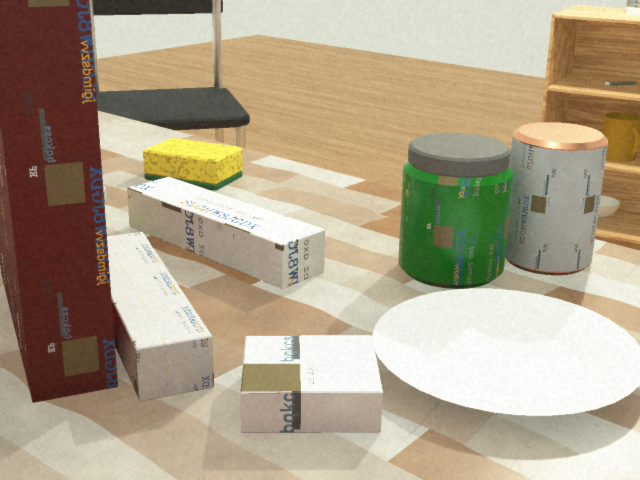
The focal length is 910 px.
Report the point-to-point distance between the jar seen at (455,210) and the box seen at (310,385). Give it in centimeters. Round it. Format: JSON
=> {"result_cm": 22}
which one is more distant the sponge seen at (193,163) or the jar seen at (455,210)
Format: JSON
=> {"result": "sponge"}
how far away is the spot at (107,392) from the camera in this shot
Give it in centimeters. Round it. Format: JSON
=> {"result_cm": 55}
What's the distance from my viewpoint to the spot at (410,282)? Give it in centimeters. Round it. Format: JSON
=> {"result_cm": 71}
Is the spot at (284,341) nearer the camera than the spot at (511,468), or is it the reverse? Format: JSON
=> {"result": "spot at (511,468)"}
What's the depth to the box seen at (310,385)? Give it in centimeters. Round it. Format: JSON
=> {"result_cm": 51}
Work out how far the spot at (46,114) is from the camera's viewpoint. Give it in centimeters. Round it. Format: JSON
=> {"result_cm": 49}
